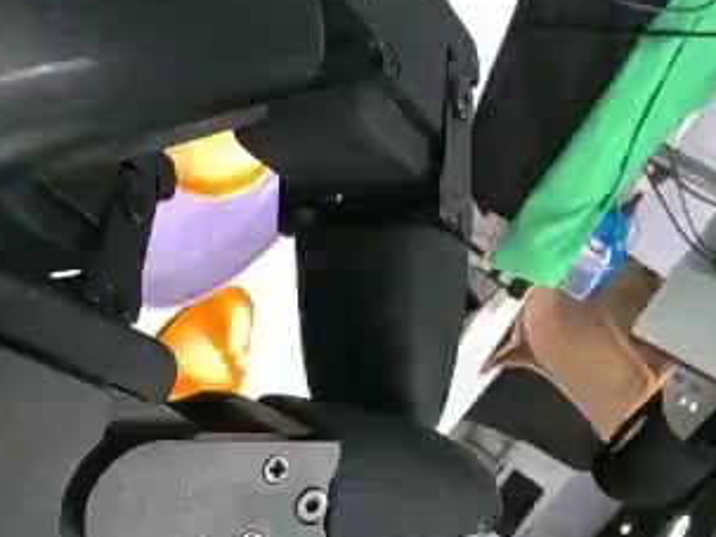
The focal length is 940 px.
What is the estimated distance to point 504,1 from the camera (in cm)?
65.9

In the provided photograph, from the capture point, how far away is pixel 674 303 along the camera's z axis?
1396 mm

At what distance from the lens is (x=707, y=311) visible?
1.386 meters

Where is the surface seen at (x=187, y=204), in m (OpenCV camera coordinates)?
(-0.076, -0.028, 0.420)

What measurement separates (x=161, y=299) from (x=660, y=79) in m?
0.620

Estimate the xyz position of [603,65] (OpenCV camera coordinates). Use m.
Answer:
(0.223, -0.185, 0.866)

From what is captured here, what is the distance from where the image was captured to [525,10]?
2.908 ft

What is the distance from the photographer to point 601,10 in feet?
2.761

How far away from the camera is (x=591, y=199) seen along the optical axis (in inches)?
37.86

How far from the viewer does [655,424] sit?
207.2cm

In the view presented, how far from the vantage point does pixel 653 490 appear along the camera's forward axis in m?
2.112

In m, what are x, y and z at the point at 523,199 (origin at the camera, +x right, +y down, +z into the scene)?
(0.173, -0.071, 0.989)

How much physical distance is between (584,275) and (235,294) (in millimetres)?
924

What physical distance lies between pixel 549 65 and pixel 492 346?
0.547m

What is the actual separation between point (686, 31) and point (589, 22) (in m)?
0.084

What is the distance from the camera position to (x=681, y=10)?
0.809m
